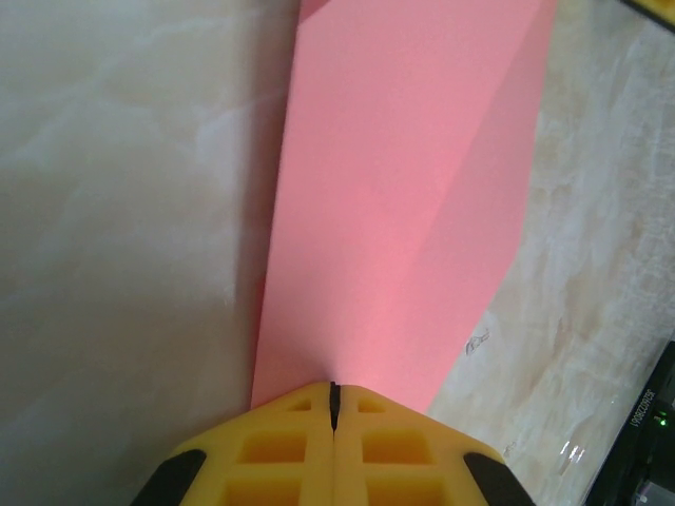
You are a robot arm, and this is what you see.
- depth to point (368, 136): 0.085 metres
- shallower of the pink sheet seen at (411, 190) and point (249, 236): Point (249, 236)
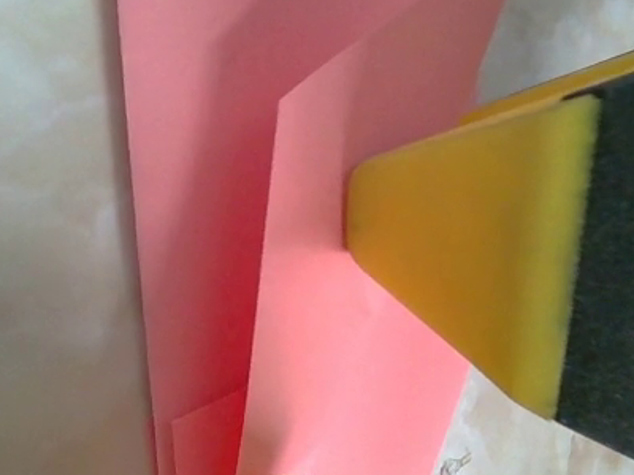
- depth to point (11, 121): 0.080 metres
- shallower of point (558, 390) and point (409, 420): Point (558, 390)
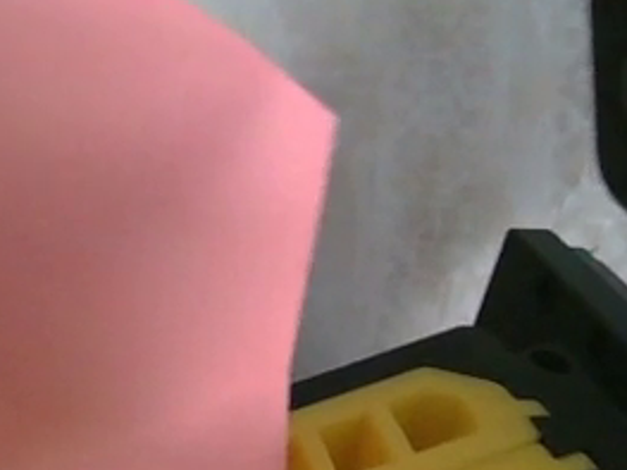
- depth to point (387, 246): 0.202 metres
- shallower of point (544, 94) and point (570, 366): Point (570, 366)
